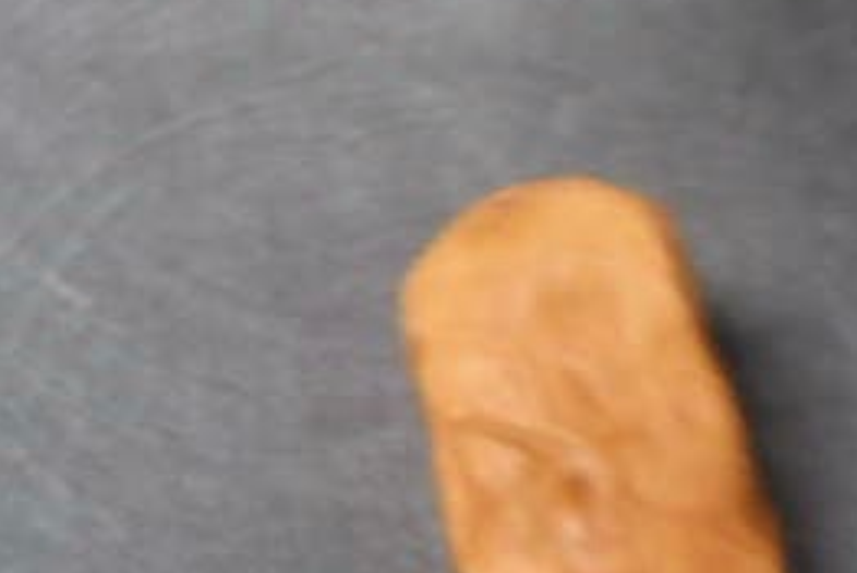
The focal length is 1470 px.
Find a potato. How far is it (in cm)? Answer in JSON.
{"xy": [600, 482], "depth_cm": 20.7}
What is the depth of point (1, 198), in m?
0.27
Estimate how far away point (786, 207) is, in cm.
27.9
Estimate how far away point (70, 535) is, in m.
0.25
